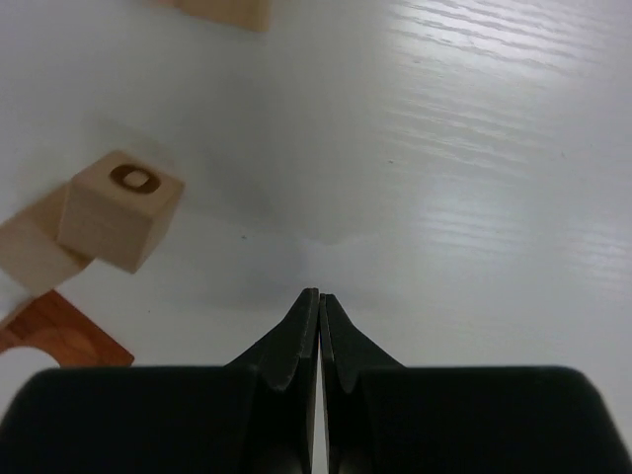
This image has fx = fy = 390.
### Calculate the distance from the surface at (451, 112) to the surface at (487, 153).
About 2.1cm apart.

### I'd like to know the distance between the surface at (587, 204) and the surface at (448, 285).
6.3cm or so.

### Tell me how far into the scene the surface at (487, 153) sits, measured from the camera.
Looks like 14.4cm.

### I want the depth gap: how far behind the surface at (269, 265) is the surface at (45, 366)?
It's 5.0cm deeper.

